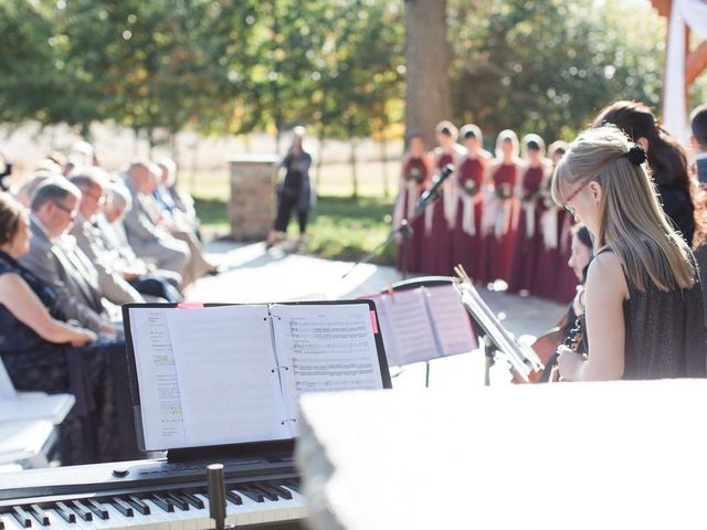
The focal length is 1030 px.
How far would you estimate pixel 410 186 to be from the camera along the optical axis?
45.4 feet

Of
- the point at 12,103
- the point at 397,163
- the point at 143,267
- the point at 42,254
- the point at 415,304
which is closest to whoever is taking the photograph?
the point at 415,304

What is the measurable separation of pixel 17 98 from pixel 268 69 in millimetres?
6791

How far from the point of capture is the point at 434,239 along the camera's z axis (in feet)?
45.5

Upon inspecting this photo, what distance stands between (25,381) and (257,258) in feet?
34.9

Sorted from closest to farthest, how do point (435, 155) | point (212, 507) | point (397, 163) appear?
point (212, 507), point (435, 155), point (397, 163)

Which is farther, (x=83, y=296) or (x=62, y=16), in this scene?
(x=62, y=16)

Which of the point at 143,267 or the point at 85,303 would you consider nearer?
the point at 85,303

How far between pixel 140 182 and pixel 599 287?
344 inches

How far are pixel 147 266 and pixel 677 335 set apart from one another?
25.0ft

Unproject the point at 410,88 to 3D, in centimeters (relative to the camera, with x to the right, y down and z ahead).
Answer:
(103, -319, 1861)

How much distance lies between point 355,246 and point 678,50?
7472 mm

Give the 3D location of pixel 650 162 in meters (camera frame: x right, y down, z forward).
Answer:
(1.25, -0.43, 4.32)

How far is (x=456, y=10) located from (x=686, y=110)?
20699mm

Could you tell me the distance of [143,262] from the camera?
1034cm

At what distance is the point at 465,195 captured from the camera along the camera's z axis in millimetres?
13086

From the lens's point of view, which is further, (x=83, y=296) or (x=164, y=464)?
(x=83, y=296)

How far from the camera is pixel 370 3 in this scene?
97.0 feet

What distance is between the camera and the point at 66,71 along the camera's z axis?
88.6 ft

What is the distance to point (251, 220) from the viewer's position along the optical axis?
18.8 m

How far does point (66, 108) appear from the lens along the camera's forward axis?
27297 millimetres

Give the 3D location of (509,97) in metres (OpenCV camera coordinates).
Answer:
(4.25, -4.55, 27.94)

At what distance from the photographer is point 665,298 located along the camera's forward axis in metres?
3.07
